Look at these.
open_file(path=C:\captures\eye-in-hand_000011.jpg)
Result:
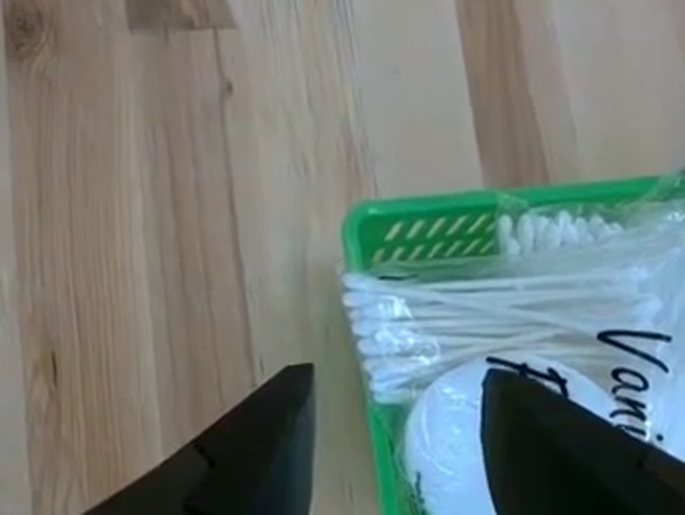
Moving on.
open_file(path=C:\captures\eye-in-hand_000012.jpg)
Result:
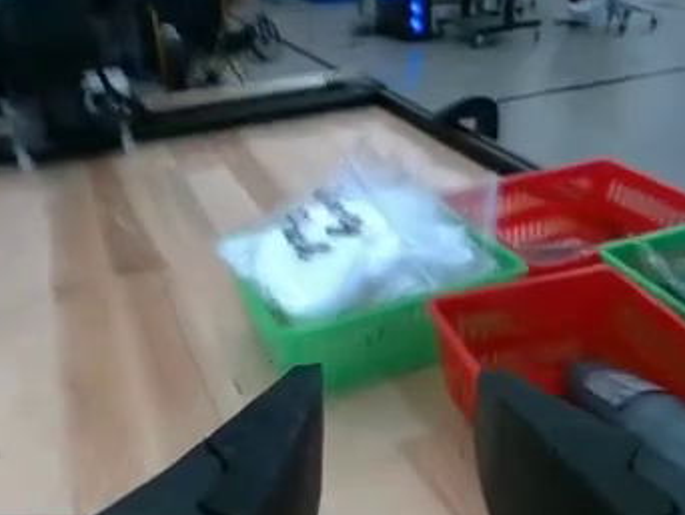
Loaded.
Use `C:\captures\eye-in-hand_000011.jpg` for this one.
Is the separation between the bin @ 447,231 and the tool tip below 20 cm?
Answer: Yes
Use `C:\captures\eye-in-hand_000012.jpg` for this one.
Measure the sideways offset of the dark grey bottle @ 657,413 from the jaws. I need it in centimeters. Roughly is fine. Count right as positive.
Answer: +13
